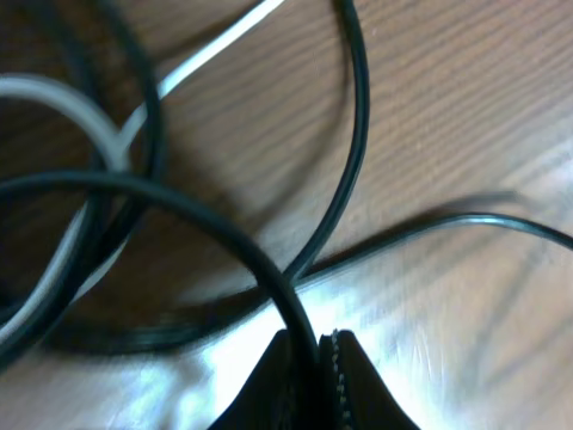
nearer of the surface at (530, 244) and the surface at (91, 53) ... the surface at (91, 53)
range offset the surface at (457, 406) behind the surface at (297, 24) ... 4.6 centimeters
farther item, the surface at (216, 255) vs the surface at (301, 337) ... the surface at (216, 255)
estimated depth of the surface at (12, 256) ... 10.2 centimeters
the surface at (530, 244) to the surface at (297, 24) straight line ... 13.8 centimeters
